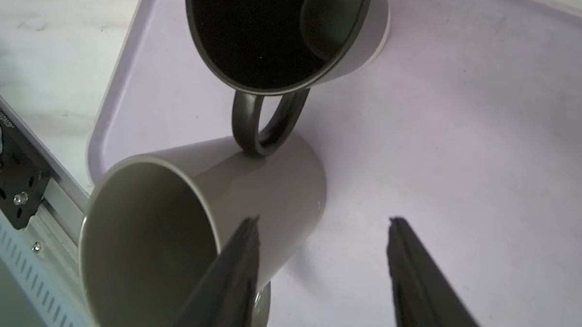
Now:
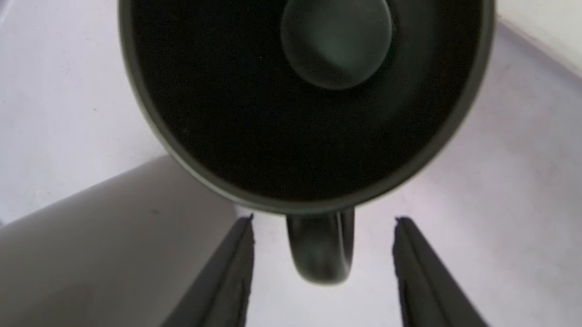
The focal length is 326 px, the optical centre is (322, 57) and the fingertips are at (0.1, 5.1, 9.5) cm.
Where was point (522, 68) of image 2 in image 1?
[517, 17]
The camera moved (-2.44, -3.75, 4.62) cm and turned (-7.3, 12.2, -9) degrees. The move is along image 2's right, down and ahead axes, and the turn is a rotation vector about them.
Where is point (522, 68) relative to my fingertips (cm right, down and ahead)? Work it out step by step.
Match in image 1: (517, 17)
Lens distortion: small
With the camera's turn undone = (517, 17) rotated by (7.3, -12.2, 9) degrees = (441, 4)
Parallax in x = 441 - 522 = -81 px
Pixels from centre = 441 - 322 = 119 px
Depth = (focal length × move right - pixels from centre × move ahead) / parallax = (326 × (-2.44) - 119 × 4.62) / (-81) = (-795.44 - 549.78) / (-81) = -1345.22 / (-81) = 16.6 cm
Right of the camera = (x - centre x) × depth / focal length = (522 - 322) × 16.6 / 326 = 10.2 cm
Down from the camera = (y - centre y) × depth / focal length = (68 - 57) × 16.6 / 326 = 0.6 cm
Offset = (right, down, depth) - fingertips = (10.2, 0.6, 16.6) - (0.1, 5.1, 9.5) = (10.1, -4.5, 7.1) cm
Would the fingertips close on that exact spot? no
